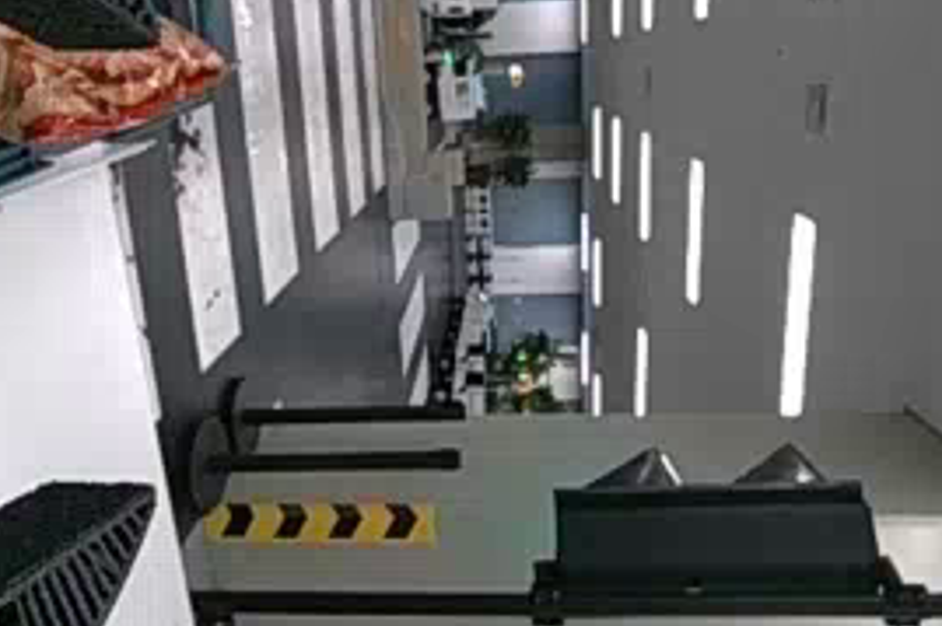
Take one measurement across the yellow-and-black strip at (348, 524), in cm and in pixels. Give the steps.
Physical span ≈ 78.2 cm
Opposite edges: (208, 524), (435, 524)
Span in the image = 435 - 208 = 227 px
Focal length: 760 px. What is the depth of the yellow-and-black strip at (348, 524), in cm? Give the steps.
Depth = focal length · physical span / span in the image = 760 · 78.2 / 227 = 261.8 cm
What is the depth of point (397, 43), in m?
6.96
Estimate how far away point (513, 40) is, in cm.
1396.6
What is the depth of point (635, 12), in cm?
903.2
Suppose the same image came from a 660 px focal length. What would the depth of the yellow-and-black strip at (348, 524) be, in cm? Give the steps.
Depth = focal length · physical span / span in the image = 660 · 78.2 / 227 = 227.4 cm
